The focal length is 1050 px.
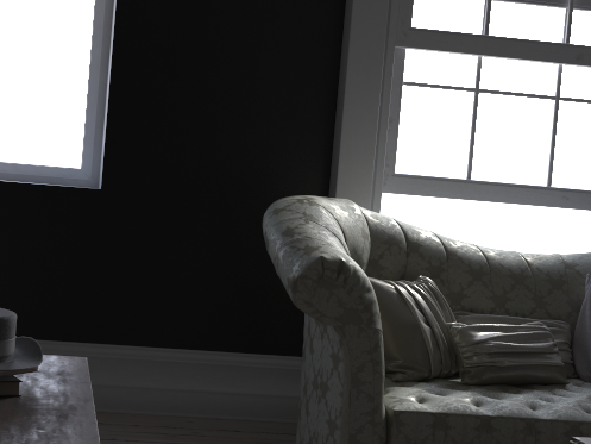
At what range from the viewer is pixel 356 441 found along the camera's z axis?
3.66 meters

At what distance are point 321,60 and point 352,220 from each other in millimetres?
1152

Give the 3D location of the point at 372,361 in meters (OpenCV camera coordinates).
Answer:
(0.26, 0.48, 3.66)

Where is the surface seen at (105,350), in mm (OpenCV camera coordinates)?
(-929, 629, 5093)

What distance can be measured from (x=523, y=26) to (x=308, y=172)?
4.26 feet

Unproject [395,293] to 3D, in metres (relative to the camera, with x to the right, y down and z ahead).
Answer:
(0.40, 0.29, 4.30)

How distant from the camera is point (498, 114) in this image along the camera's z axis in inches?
215

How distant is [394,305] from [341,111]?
129 cm

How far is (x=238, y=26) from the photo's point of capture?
5.18 m

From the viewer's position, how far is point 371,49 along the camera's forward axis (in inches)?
204

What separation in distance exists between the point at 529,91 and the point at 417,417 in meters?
2.34

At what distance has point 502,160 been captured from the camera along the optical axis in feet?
18.0

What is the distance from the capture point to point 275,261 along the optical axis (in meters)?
3.83

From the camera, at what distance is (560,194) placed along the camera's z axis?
5527 mm

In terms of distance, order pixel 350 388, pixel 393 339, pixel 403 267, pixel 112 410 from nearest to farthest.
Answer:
pixel 350 388 → pixel 393 339 → pixel 403 267 → pixel 112 410

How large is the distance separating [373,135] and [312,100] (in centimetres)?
36

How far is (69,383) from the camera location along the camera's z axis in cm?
209

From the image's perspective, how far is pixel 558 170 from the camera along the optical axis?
555cm

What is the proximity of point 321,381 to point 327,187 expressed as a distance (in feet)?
5.28

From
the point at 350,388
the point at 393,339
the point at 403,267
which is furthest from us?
the point at 403,267

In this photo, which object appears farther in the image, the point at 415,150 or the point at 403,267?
the point at 415,150

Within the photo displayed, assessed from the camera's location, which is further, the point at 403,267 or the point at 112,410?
the point at 112,410

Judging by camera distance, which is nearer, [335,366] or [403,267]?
[335,366]
